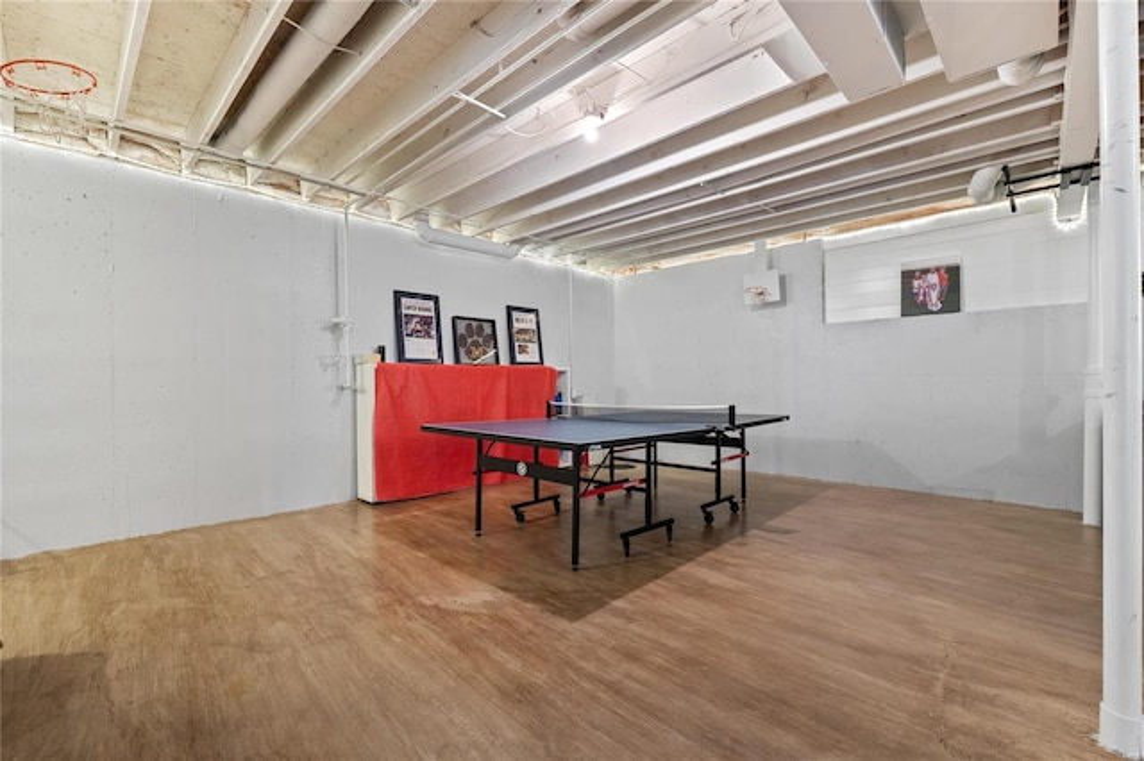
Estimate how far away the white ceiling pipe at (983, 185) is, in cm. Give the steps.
Endpoints: (985, 166), (985, 203)
True span ≈ 32.8 cm
Apparent span = 203 − 166 = 37 px
Focal length ≈ 510 px
Distance from the camera = focal length × true span ÷ apparent span = 510 × 32.8 ÷ 37 = 452.1 cm
